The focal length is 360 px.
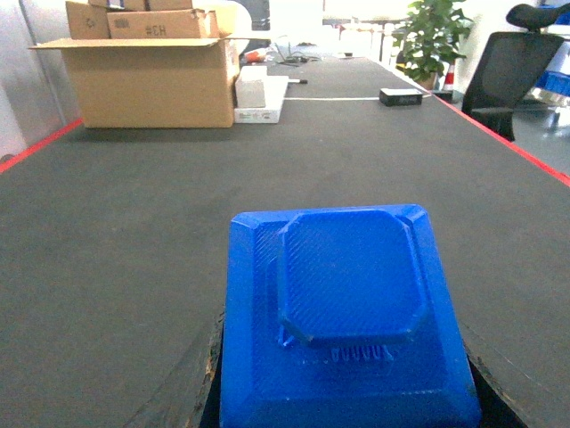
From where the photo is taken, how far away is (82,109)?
3.533ft

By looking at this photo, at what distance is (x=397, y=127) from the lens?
1107 millimetres

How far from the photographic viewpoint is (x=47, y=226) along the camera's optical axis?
65.0cm

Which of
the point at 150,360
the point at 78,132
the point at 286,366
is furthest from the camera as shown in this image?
the point at 78,132

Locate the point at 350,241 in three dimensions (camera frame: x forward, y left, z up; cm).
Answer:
(7.2, -1.1, -0.3)

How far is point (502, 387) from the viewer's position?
6.5 centimetres

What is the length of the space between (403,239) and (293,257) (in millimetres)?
23

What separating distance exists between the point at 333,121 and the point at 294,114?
15.2cm

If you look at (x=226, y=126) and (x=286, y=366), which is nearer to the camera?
(x=286, y=366)

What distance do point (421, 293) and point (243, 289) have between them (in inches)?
1.34

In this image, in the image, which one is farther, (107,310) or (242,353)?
(107,310)

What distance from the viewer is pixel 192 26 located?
977 millimetres

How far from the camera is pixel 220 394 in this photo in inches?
2.52

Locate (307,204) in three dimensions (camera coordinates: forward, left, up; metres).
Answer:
(0.712, -0.028, 0.038)

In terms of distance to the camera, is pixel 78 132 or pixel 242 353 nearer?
pixel 242 353

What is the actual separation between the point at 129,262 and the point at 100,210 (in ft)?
0.67

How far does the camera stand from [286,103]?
1352 millimetres

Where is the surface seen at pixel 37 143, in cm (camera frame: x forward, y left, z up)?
(102.9, 73.6, 23.3)

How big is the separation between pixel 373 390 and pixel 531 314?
493 millimetres

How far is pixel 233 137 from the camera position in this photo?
3.393 ft

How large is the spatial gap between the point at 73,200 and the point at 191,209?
0.26 m

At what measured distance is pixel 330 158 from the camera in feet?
2.99

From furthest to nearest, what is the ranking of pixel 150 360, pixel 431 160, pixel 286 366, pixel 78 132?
1. pixel 78 132
2. pixel 431 160
3. pixel 150 360
4. pixel 286 366
